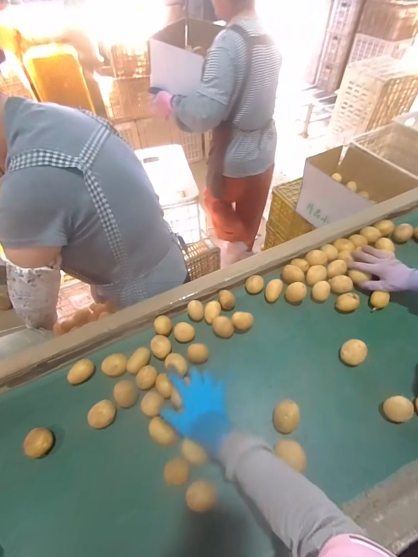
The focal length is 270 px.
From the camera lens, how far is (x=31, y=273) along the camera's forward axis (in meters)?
0.575

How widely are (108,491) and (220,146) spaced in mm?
1321

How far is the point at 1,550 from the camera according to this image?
1.527 ft

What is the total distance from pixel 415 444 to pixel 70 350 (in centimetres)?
75.0

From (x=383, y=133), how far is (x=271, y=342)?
1.493 metres

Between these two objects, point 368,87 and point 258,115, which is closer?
point 258,115

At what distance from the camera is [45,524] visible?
0.481m

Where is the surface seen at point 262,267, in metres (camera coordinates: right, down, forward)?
(0.145, -0.031, 0.738)

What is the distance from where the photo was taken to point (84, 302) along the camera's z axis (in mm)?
1354

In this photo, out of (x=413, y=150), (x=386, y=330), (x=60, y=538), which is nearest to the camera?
(x=60, y=538)

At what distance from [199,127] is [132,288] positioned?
0.804m

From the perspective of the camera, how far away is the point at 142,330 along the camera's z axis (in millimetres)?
703

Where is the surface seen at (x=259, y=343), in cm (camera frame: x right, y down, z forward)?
(12.3, 15.9, 65.2)

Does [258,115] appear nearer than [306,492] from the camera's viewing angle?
No

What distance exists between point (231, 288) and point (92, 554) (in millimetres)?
589

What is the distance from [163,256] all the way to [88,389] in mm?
368

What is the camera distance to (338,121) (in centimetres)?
180.5

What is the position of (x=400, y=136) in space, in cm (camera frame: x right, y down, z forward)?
(102.0, -75.2, 143.4)

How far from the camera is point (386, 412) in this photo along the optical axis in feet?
1.687

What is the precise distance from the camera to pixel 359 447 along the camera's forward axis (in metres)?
0.524

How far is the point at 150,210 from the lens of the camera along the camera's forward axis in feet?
2.193

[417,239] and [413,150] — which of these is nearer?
[417,239]

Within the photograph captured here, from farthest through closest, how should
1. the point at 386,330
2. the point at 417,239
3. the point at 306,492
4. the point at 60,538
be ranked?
1. the point at 417,239
2. the point at 386,330
3. the point at 60,538
4. the point at 306,492
